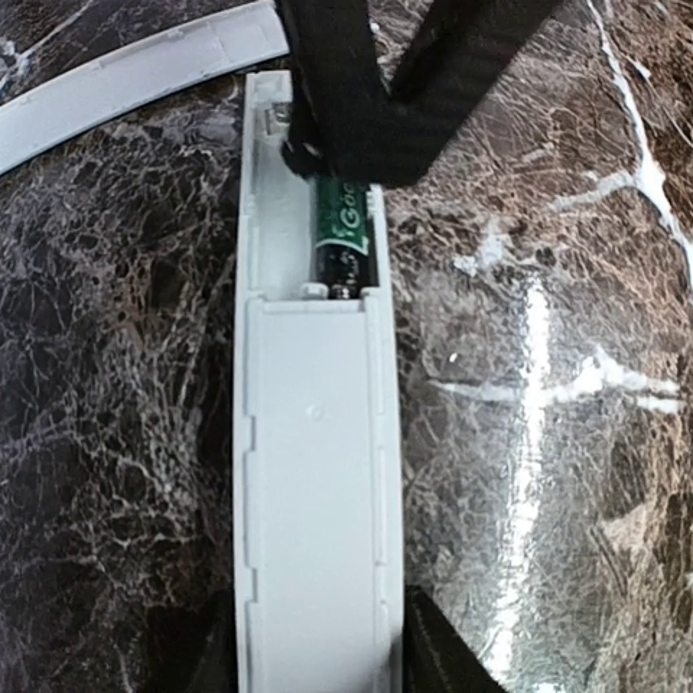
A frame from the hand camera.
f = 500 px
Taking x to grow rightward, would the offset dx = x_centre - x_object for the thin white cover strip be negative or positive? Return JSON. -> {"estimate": "positive"}
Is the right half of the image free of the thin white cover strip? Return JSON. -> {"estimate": "yes"}
